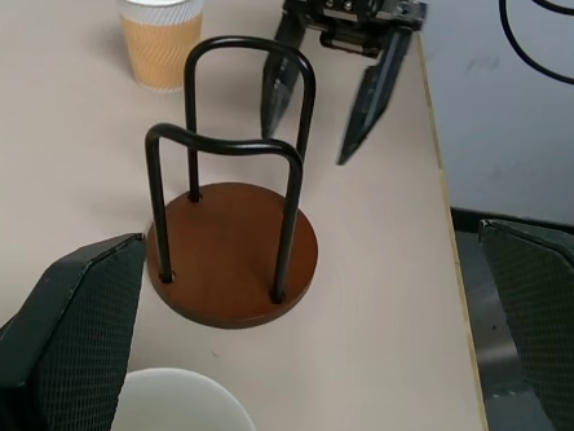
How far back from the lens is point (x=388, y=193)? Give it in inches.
about 13.9 in
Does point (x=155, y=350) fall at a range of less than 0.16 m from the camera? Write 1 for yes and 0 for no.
0
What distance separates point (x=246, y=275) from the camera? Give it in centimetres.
about 29.0 cm
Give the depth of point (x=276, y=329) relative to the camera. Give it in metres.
about 0.281 m
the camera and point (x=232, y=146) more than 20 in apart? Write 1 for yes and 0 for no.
0
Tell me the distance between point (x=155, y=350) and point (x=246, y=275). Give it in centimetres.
about 6.3 cm
